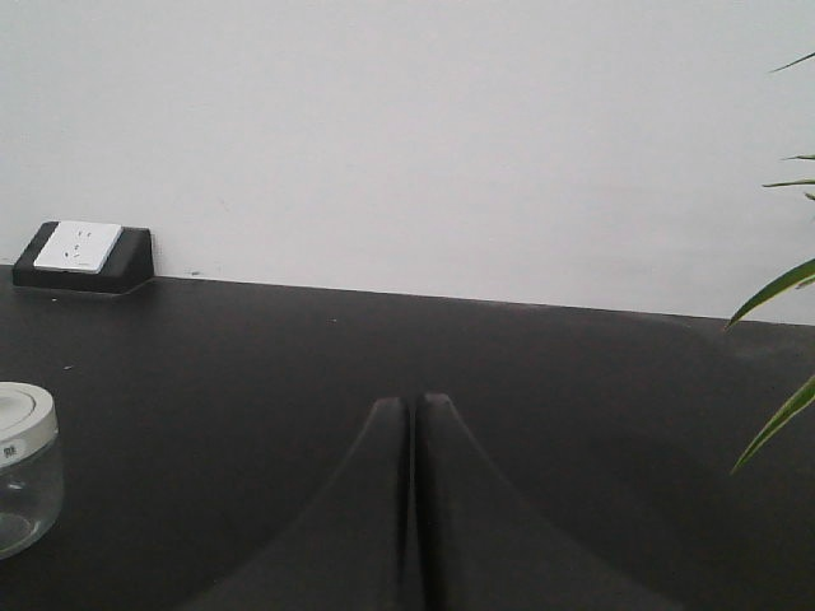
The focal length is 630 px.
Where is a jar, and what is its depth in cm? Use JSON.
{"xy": [29, 444], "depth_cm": 35.6}
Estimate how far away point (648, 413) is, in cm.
59.5
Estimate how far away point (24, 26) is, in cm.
81.2
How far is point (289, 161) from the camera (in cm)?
84.3
